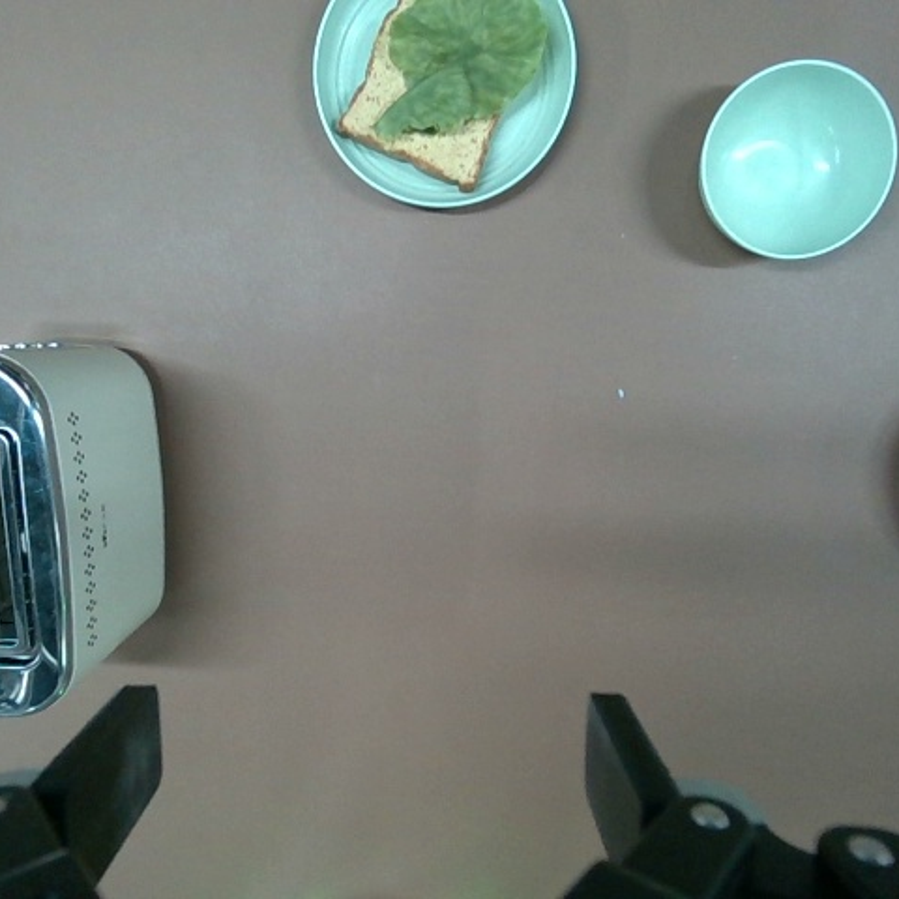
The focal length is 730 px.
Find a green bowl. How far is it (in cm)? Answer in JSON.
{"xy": [798, 154], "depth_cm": 54.5}
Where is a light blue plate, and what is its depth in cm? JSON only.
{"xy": [532, 122], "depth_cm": 55.6}
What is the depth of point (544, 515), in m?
0.619
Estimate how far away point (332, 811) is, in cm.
68.0
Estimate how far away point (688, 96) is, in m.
0.555
